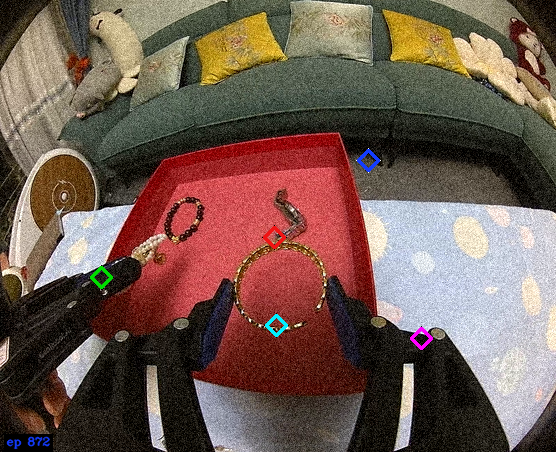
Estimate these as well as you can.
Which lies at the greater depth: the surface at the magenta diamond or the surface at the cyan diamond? The surface at the cyan diamond.
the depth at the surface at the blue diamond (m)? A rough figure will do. 0.83 m.
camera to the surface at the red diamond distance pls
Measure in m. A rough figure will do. 0.21 m.
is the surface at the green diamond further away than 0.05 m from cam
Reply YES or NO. YES.
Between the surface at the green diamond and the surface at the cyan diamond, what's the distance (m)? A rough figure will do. 0.13 m.
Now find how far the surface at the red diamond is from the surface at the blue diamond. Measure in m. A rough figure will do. 0.79 m.
